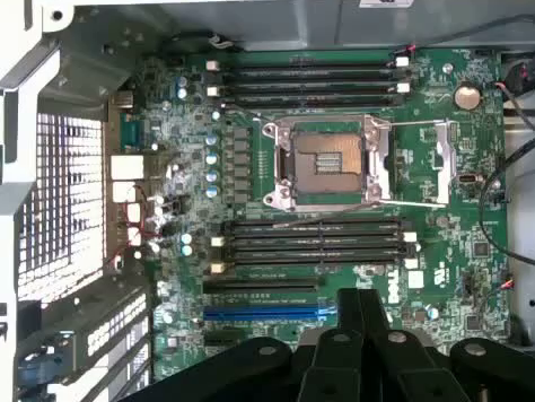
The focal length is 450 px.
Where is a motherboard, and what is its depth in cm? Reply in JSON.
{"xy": [308, 175], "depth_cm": 35.6}
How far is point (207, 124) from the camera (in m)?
0.360
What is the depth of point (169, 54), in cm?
35.7
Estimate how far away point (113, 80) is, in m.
0.295
